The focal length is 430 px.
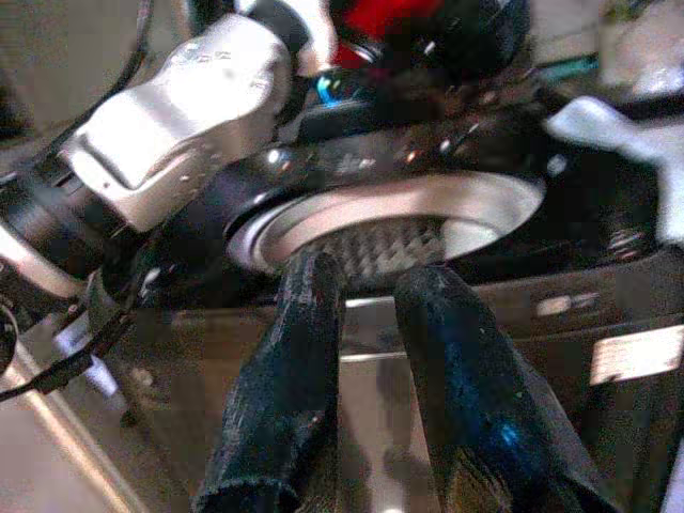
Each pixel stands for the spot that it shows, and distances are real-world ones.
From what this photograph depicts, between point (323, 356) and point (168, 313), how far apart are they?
0.33 metres

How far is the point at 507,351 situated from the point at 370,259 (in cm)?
76.5

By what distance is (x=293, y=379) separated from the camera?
2.42 inches

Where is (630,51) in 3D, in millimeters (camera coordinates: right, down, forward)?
(595, -410, 886)

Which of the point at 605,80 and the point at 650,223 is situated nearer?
the point at 650,223

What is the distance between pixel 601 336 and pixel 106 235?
322mm

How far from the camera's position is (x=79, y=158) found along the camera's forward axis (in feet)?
0.60

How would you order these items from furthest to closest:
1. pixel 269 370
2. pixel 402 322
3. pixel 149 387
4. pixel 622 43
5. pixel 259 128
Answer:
1. pixel 622 43
2. pixel 149 387
3. pixel 259 128
4. pixel 402 322
5. pixel 269 370

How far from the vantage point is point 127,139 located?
0.18m

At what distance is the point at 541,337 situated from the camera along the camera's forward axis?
0.31 meters

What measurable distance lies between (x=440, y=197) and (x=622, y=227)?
39.4 cm

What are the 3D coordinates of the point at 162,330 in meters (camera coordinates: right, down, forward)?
(-0.153, 0.068, 0.371)

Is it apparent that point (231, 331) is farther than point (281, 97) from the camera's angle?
Yes

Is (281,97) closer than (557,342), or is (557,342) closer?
(281,97)

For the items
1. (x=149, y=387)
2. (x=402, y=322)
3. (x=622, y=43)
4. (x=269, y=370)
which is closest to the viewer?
(x=269, y=370)

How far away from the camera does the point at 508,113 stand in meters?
0.58

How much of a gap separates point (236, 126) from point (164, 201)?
0.158 ft

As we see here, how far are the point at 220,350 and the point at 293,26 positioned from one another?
0.26 metres

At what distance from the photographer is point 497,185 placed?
60.9 cm

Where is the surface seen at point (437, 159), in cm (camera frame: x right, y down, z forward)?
(14.5, -13.8, 65.1)

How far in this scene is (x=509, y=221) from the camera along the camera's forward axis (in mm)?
602

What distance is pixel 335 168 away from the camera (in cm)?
72.5

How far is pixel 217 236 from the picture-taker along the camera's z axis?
69.0 centimetres
